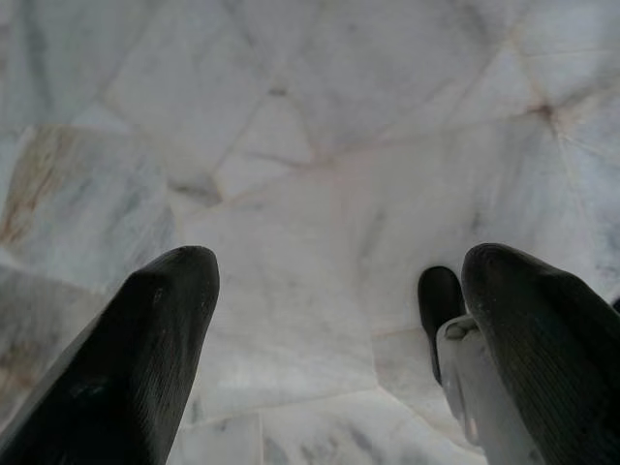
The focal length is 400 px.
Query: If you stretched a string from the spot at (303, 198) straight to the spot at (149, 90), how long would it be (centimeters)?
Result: 42.4 centimeters
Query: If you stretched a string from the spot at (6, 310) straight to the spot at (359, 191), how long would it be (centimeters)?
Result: 81.4 centimeters
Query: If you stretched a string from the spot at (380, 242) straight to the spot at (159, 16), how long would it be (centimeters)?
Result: 67.9 centimeters
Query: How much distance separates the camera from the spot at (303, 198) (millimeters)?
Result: 708 millimeters
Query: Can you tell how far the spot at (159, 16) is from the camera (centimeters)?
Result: 84.2 centimeters
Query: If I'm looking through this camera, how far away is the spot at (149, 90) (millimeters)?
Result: 829 millimeters
